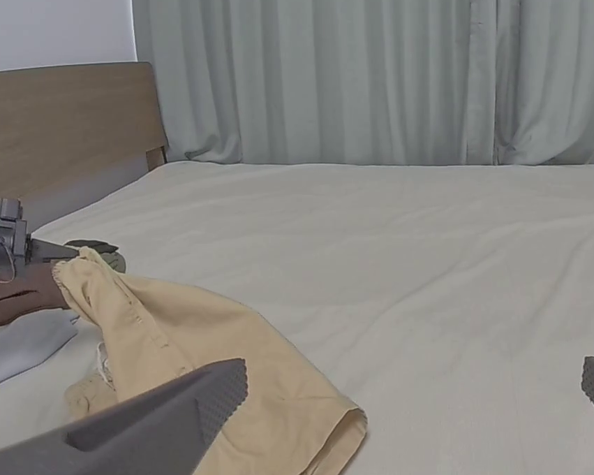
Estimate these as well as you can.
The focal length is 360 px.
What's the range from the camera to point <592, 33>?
roughly 0.877 m
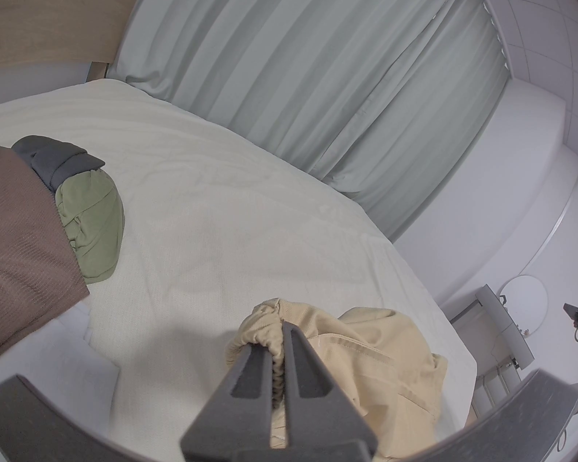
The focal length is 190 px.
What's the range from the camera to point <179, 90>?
roughly 0.742 m
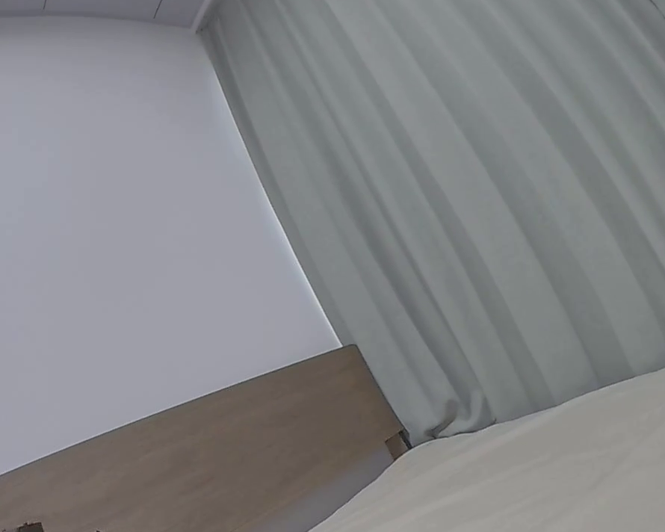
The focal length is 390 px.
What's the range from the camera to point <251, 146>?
roughly 1.838 m
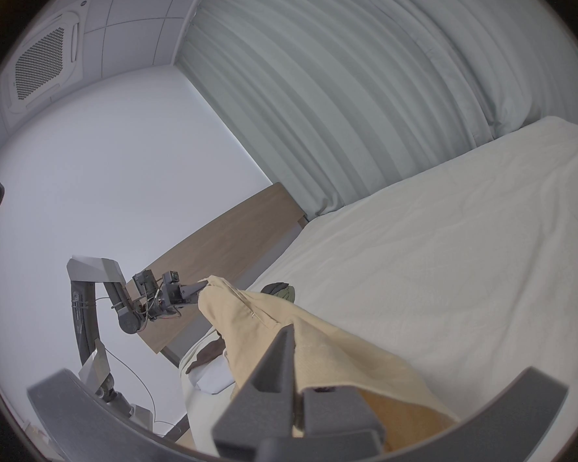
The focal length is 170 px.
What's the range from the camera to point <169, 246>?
roughly 0.948 m
